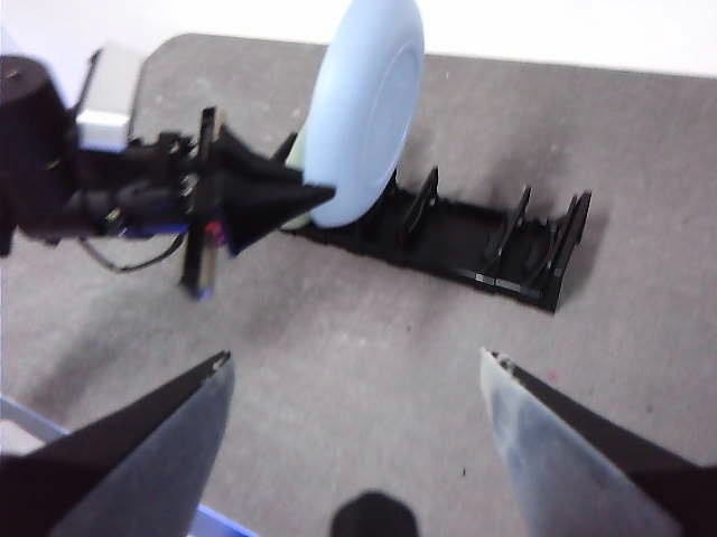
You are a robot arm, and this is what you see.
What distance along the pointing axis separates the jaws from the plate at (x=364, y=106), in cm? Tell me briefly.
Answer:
Close to 28.0 centimetres.
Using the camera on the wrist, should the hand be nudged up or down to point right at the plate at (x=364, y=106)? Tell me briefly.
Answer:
Nudge it up.
